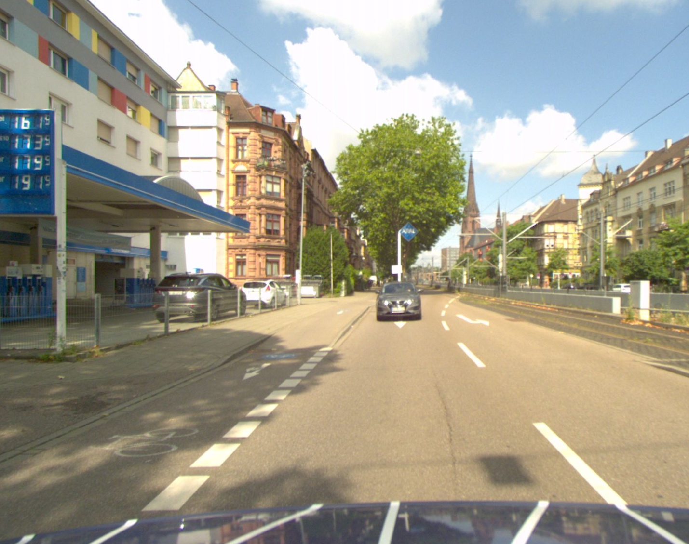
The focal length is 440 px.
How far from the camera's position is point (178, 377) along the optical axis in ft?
26.4

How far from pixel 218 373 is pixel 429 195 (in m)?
38.2

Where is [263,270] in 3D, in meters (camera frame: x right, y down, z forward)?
(-6.91, -0.10, 40.46)

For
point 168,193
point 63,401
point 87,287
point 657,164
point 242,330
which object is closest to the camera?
point 63,401

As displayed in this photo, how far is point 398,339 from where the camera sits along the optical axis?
12272 millimetres

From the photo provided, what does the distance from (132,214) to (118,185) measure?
7.55 meters

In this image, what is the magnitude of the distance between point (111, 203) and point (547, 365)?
1613cm

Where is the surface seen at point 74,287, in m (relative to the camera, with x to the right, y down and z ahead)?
(-16.45, 1.02, 29.55)

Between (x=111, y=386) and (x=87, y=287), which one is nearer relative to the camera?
(x=111, y=386)

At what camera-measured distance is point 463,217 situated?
165 ft

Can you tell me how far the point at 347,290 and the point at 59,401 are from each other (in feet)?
115

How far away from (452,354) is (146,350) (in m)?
6.54

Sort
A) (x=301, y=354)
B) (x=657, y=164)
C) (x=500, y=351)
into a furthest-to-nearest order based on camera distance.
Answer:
(x=657, y=164), (x=301, y=354), (x=500, y=351)

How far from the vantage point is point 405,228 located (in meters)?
46.6

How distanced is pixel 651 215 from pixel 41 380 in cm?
6908

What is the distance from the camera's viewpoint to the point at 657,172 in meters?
54.5

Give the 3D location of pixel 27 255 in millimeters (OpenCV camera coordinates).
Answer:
(-16811, -854, 26022)

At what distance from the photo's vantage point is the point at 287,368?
876cm

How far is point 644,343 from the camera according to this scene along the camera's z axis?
9845 millimetres

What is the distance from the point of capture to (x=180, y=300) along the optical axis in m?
11.9

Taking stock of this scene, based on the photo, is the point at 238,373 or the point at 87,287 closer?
the point at 238,373

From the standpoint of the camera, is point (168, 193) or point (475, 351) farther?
point (168, 193)

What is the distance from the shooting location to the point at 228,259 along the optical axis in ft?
135
